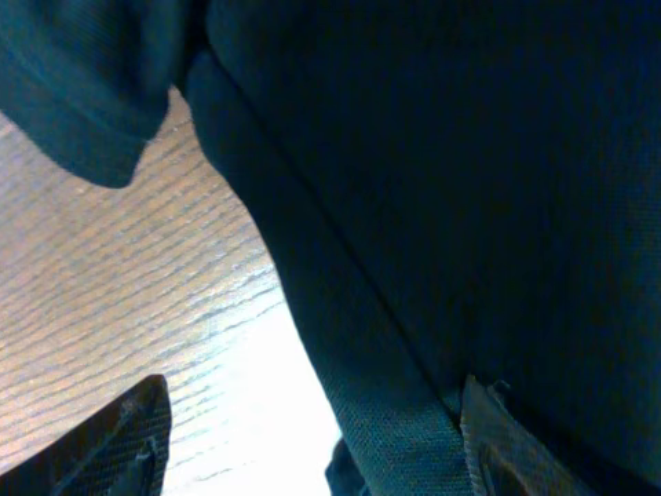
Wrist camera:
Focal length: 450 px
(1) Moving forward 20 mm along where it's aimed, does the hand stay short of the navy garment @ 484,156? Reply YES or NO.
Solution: YES
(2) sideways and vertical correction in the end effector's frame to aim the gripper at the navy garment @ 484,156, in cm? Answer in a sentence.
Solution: The sideways and vertical offset from the gripper's axis to the navy garment @ 484,156 is 4.5 cm right and 4.4 cm up.
